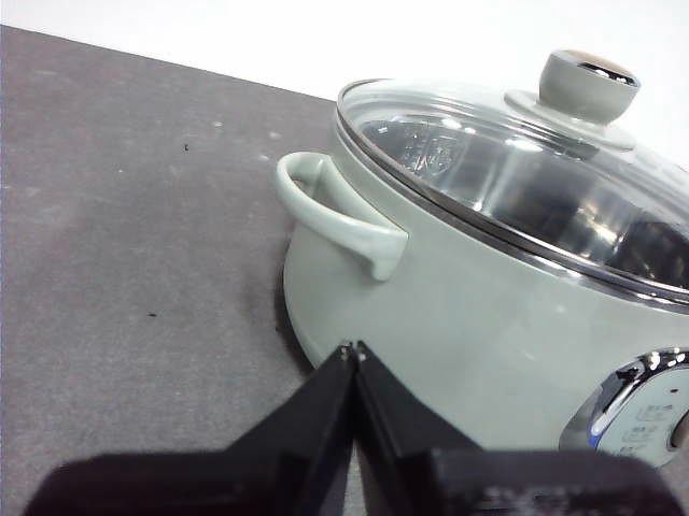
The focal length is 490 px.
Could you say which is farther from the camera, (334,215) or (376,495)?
(334,215)

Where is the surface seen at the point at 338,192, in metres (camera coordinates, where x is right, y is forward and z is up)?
(-0.006, 0.227, 0.031)

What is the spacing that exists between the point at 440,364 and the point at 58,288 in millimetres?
225

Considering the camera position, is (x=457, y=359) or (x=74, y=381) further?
(x=74, y=381)

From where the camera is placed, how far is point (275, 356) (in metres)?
0.290

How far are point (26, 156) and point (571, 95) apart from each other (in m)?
0.395

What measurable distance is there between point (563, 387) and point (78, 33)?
73.3 centimetres

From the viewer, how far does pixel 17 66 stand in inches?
20.89

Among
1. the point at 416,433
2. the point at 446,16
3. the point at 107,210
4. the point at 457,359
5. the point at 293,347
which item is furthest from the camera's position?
the point at 446,16

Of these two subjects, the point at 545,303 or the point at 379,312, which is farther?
the point at 379,312

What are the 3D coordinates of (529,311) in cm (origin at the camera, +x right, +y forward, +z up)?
(6.7, 18.7, -2.0)

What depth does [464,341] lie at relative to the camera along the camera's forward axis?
20.1cm

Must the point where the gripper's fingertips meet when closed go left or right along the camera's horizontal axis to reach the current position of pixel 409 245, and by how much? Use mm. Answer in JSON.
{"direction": "right", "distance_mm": 24}

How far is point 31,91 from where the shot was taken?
0.488 metres

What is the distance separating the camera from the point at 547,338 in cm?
18.9

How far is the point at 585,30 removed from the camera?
2.590 ft

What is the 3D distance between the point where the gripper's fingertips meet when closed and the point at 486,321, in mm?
82

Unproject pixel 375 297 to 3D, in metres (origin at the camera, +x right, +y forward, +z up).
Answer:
(0.010, 0.220, -0.018)

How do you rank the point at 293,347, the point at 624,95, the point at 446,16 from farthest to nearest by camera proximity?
the point at 446,16 > the point at 293,347 > the point at 624,95

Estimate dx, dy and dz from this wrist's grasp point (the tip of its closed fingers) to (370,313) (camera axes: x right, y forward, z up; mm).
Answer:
(9, 92, 2)

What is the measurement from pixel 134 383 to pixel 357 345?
0.559ft

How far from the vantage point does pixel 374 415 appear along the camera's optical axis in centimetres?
9.0

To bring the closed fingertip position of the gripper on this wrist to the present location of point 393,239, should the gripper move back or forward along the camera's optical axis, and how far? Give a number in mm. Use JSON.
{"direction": "forward", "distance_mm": 68}

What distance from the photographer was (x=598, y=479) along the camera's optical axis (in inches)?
2.08

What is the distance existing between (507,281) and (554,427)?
7.1cm

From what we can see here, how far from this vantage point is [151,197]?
0.391 meters

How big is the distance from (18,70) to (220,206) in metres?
0.313
